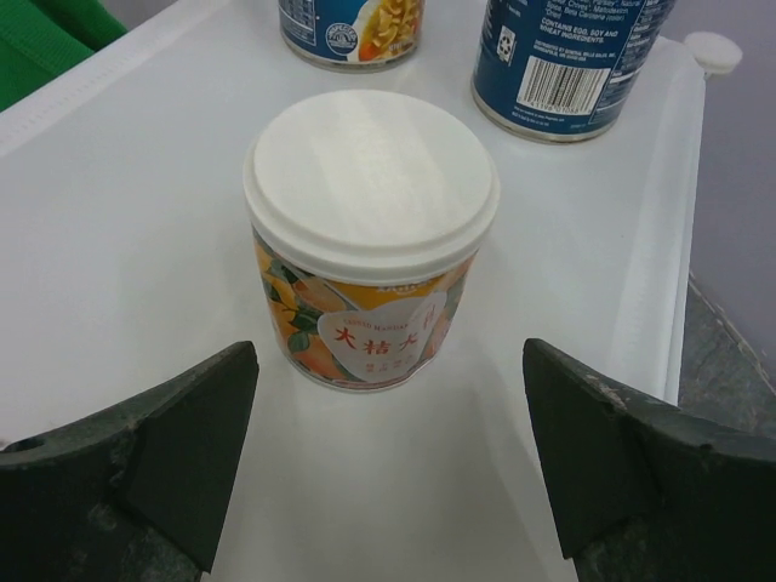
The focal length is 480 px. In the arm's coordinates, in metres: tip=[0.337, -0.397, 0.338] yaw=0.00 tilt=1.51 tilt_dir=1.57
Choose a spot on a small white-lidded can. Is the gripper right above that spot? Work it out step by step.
Small white-lidded can: pixel (372, 190)
Where the gripper would land: (387, 351)
Gap right in the picture: about -0.009 m
Gap up in the picture: about 0.013 m
Picture right, in the arm's axes = (cos(yaw), sin(yaw)) = (cos(0.00), sin(0.00)) = (1.000, 0.000)
Picture up, in the arm's axes = (-sin(yaw), cos(yaw)) = (0.000, 1.000)
Move = gap right * picture right + gap up * picture up = -0.009 * (1.000, 0.000) + 0.013 * (0.000, 1.000) = (-0.009, 0.013) m
Goal = tip + move = (0.337, -0.397) + (-0.009, 0.013) = (0.328, -0.384) m
Distance to move = sqrt((-0.009)^2 + 0.013^2) = 0.016 m
Lined up (within 0.02 m)? 0.016 < 0.02, so yes
